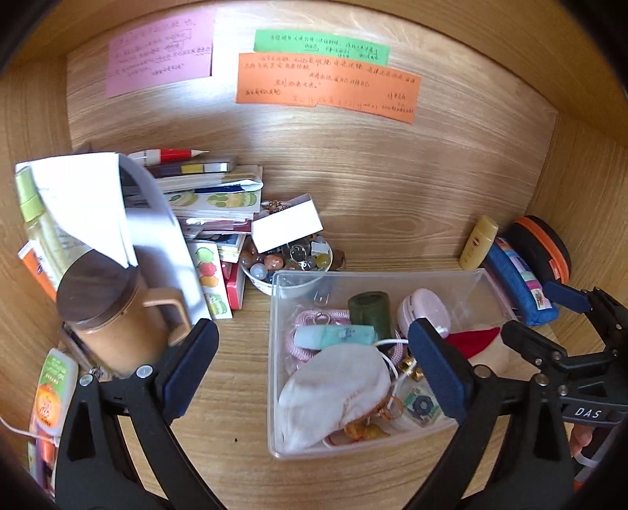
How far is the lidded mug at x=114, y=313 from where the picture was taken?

124 mm

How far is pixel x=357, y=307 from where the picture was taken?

211 mm

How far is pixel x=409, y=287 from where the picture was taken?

247 mm

